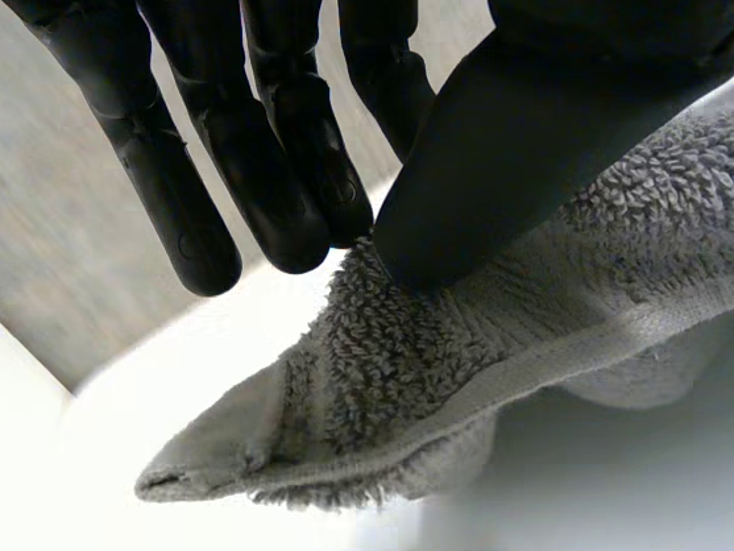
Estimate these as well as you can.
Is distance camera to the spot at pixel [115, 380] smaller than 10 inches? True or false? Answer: False.
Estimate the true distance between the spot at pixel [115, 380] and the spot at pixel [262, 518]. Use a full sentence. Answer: The real-world distance between the spot at pixel [115, 380] and the spot at pixel [262, 518] is approximately 17.1 inches.
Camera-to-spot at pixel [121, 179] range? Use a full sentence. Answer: Judging by eye, the spot at pixel [121, 179] is 26.8 inches from the camera.
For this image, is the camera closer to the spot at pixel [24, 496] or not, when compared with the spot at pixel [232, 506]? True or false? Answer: False.
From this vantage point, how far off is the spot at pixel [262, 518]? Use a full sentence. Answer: The distance from the camera to the spot at pixel [262, 518] is 13.2 inches.
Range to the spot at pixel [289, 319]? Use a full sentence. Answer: The range from the camera to the spot at pixel [289, 319] is 22.2 inches.
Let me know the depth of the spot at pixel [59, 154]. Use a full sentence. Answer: The camera sees the spot at pixel [59, 154] at a depth of 25.5 inches.
